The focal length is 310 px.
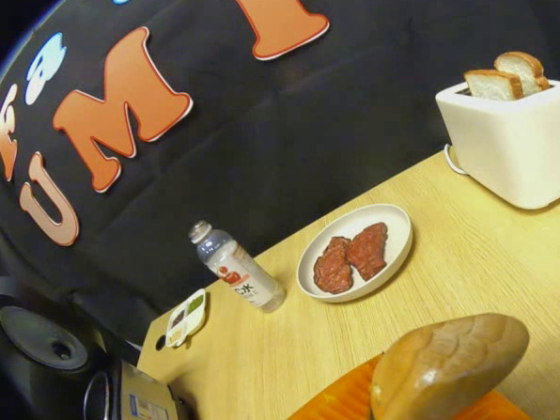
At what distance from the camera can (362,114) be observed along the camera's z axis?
1.849ft

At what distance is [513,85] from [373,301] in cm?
33.5

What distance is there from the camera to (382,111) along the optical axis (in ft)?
1.825

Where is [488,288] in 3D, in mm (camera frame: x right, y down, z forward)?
(204, 93, 240)

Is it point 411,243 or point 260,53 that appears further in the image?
point 260,53

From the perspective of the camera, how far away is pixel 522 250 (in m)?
0.242

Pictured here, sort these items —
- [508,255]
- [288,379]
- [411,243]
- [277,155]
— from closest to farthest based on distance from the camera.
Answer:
[508,255]
[288,379]
[411,243]
[277,155]

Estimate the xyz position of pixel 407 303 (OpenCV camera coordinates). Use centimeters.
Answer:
(13.9, 12.3, 30.4)

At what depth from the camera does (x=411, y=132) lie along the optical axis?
57.0cm

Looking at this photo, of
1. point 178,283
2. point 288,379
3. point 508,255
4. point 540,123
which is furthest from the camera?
point 178,283

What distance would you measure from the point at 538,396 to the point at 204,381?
1.648ft

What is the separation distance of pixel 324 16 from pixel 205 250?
516 mm

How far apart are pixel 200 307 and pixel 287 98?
52.9cm

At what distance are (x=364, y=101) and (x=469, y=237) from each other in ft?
1.244

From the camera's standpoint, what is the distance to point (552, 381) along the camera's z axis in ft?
0.401

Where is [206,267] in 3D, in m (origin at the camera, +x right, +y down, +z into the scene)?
(-0.206, 0.164, 0.782)

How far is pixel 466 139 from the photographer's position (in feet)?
1.100

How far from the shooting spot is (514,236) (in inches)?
10.39

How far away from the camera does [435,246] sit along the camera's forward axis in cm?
34.4

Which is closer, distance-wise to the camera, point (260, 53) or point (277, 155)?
point (260, 53)

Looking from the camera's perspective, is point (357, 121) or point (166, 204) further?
point (166, 204)

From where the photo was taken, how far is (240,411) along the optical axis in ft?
1.109

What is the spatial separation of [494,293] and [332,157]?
455 millimetres
